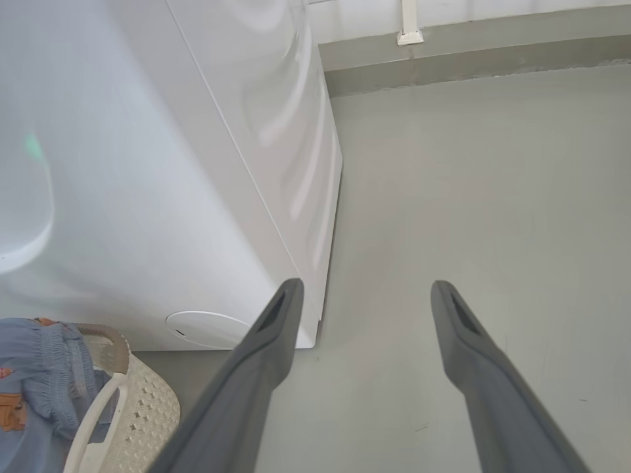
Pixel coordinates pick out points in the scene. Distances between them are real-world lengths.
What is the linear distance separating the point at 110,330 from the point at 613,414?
0.513m

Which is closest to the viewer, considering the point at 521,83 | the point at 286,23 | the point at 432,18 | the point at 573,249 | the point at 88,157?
the point at 88,157

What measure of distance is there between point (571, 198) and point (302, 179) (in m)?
0.413

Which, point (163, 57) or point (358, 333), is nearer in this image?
point (163, 57)

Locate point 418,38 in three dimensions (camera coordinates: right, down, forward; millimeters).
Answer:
(258, -500, 776)

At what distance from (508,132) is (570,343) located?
42.7cm

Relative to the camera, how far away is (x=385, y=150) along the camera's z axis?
64.9cm

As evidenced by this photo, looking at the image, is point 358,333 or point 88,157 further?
point 358,333

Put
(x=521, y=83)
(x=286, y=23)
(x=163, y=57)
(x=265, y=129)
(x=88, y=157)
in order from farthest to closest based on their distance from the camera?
1. (x=521, y=83)
2. (x=286, y=23)
3. (x=265, y=129)
4. (x=88, y=157)
5. (x=163, y=57)

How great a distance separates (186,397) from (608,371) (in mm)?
485

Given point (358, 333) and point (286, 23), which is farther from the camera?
point (358, 333)

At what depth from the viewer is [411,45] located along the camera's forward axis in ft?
2.587

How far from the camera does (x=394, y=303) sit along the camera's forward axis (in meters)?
0.425

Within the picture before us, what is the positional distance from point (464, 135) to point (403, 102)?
202 millimetres

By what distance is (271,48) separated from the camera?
1.018 ft

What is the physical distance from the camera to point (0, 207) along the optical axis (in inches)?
11.24

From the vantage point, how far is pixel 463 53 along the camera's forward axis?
0.706 m

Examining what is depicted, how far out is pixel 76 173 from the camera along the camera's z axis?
21.8cm

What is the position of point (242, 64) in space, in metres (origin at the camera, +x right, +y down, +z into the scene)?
(-0.056, -0.135, 0.258)

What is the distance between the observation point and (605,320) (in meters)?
0.327

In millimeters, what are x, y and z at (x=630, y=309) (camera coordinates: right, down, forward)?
(365, 86, 324)

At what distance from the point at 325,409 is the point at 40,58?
37.5cm

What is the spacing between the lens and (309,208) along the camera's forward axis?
40.8cm
